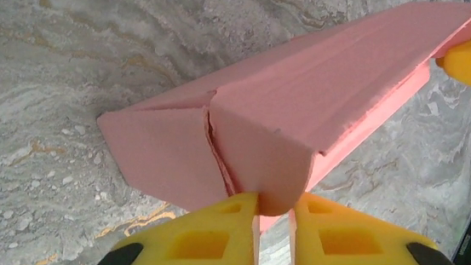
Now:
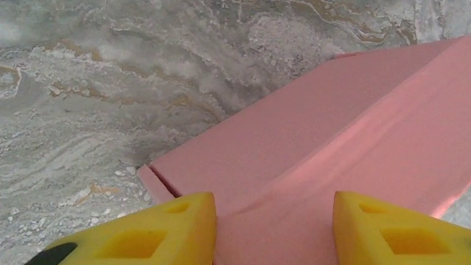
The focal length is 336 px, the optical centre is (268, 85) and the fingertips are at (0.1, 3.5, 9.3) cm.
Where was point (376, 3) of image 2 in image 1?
out of view
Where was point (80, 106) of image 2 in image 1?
[23, 54]
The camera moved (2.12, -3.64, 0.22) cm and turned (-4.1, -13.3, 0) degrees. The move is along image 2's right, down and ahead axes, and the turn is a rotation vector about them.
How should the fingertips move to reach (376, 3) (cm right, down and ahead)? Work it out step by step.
Match in image 1: out of view, so can't triangulate
Depth by eye ≈ 27.4 cm
Right of the camera = (x − centre x) × depth ÷ focal length = (376 − 268) × 27.4 ÷ 336 = 8.8 cm
Down from the camera = (y − centre y) × depth ÷ focal length = (3 − 85) × 27.4 ÷ 336 = -6.7 cm
Offset = (right, down, depth) − fingertips = (8.8, -6.7, 27.4) − (0.1, 3.5, 9.3) = (8.7, -10.2, 18.1) cm
If I closed now, would that point be between the fingertips? no
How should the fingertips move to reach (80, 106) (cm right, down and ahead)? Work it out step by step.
Match in image 1: (23, 54)
Lens distortion: small
With the camera's turn undone = (23, 54) rotated by (4.1, 13.3, 0) degrees = (125, 35)
Parallax in y = 35 − 106 = -71 px
Pixels from centre = 35 − 85 = -50 px
Depth = (focal length × move down − pixels from centre × move ahead) ÷ parallax = (336 × (-3.64) − (-50) × 0.22) ÷ (-71) = (-1223.04 − (-11)) ÷ (-71) = -1212.04 ÷ (-71) = 17.1 cm
Right of the camera = (x − centre x) × depth ÷ focal length = (80 − 268) × 17.1 ÷ 336 = -9.6 cm
Down from the camera = (y − centre y) × depth ÷ focal length = (106 − 85) × 17.1 ÷ 336 = 1.1 cm
Offset = (right, down, depth) − fingertips = (-9.6, 1.1, 17.1) − (0.1, 3.5, 9.3) = (-9.7, -2.4, 7.8) cm
If I closed now, would that point be between the fingertips? no
